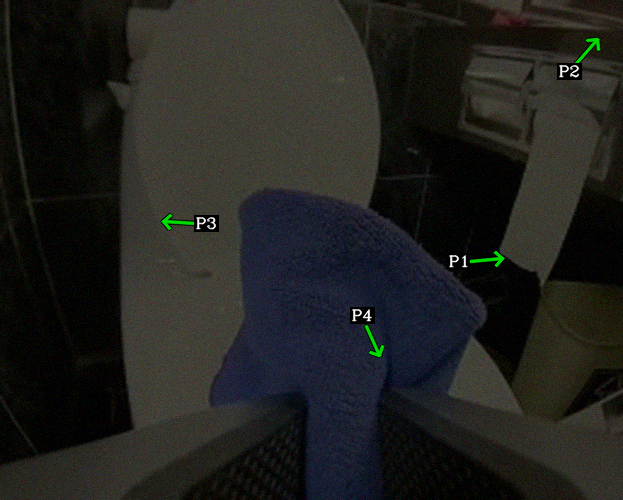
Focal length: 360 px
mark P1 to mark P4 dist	52 in.
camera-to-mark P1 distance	48 in.
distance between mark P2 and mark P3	26 in.
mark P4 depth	3 in.
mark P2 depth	15 in.
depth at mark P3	19 in.
